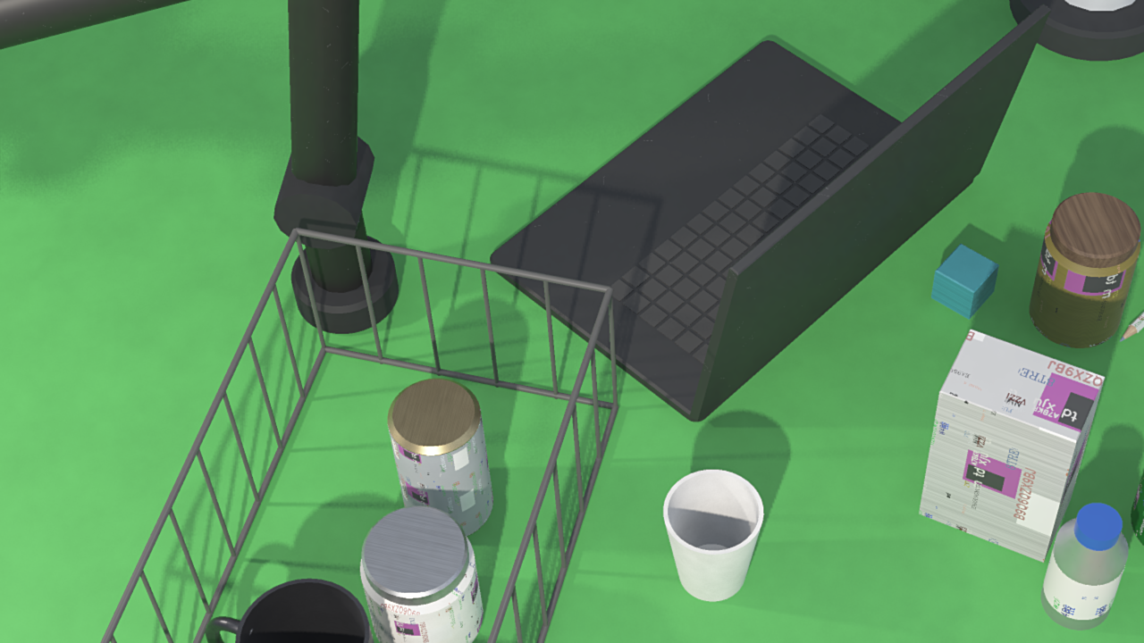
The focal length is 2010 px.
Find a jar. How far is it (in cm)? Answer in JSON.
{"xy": [1085, 270], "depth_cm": 149.6}
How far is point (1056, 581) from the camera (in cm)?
139.5
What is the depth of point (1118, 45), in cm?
174.1
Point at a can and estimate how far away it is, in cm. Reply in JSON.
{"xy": [441, 451], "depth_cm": 139.7}
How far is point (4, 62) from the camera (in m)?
1.82
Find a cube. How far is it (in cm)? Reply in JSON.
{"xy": [964, 281], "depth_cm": 157.3}
